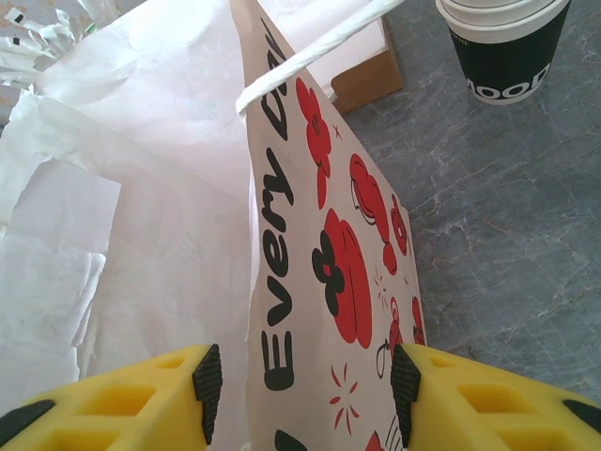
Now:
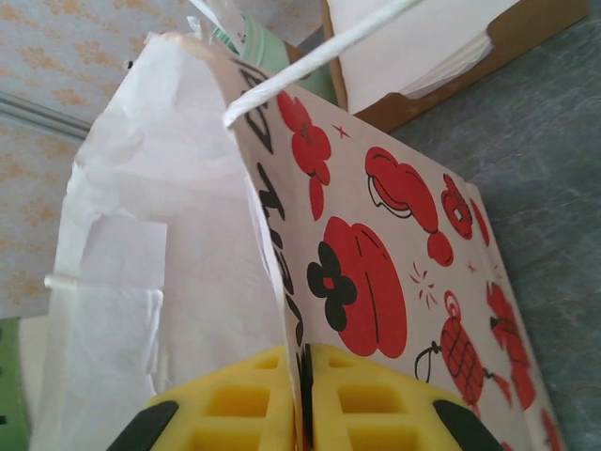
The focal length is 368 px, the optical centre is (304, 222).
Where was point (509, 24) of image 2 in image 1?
[347, 82]
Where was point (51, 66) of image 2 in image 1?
out of view
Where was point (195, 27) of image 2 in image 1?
[63, 23]
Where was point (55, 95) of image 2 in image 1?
out of view
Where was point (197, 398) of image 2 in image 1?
on the gripper
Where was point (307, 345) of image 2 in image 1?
on the gripper
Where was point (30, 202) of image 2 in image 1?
out of view
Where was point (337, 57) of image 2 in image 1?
hidden
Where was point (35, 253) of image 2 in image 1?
out of view
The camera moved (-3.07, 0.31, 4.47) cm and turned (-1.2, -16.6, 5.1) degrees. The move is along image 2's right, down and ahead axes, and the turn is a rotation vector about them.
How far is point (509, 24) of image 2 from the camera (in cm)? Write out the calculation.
Match in image 1: (347, 82)
Lens distortion: small
Without the rotation = (347, 82) rotated by (1.2, 16.6, -5.1) degrees = (448, 53)
Parallax in x = 448 - 509 = -61 px
Pixels from centre = 448 - 304 = 144 px
Depth = (focal length * move right - pixels from centre * move ahead) / parallax = (368 * (-3.07) - 144 * 4.47) / (-61) = (-1129.76 - 643.68) / (-61) = -1773.44 / (-61) = 29.1 cm
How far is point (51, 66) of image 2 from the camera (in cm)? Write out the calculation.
Match in image 1: out of view, so can't triangulate
Depth by eye ~ 62.9 cm
